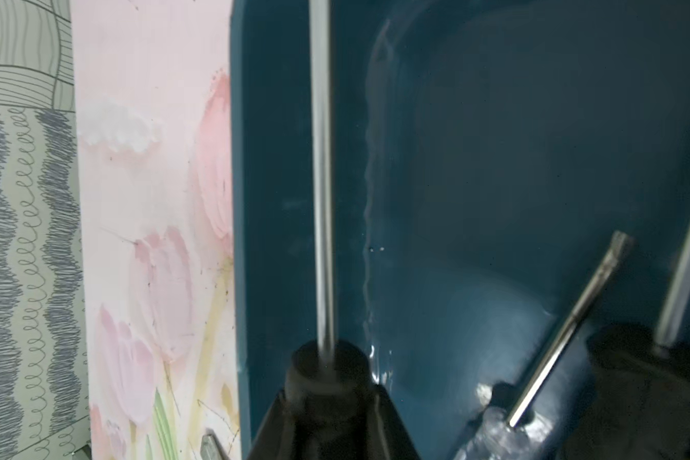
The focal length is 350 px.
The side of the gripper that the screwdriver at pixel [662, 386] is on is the right.
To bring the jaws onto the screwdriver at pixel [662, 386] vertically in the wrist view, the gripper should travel 1.6 cm up.
